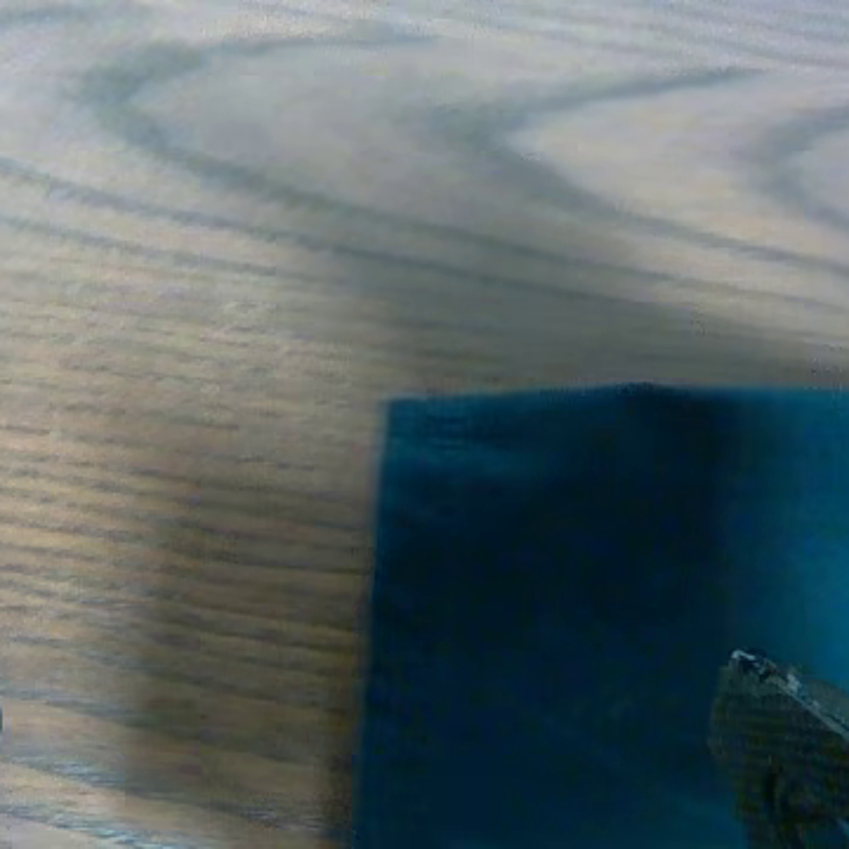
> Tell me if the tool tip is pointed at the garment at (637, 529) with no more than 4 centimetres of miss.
No.
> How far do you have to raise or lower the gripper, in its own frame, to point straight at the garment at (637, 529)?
3.2 centimetres down.
